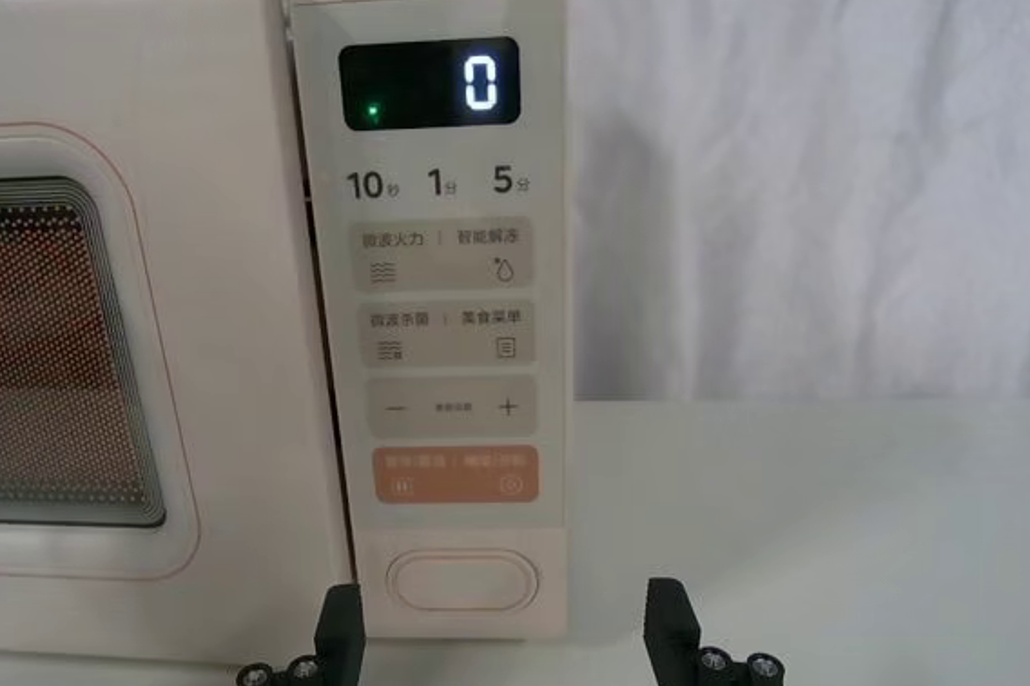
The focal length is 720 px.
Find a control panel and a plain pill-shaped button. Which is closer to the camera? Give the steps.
Control panel: at (436, 291), depth: about 23.1 cm
Plain pill-shaped button: at (465, 579), depth: about 27.3 cm
Compare the depths: 23.1 < 27.3
Closer to the camera: control panel
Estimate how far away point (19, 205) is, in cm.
23.2
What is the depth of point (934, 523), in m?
0.365
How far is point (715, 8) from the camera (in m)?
0.502
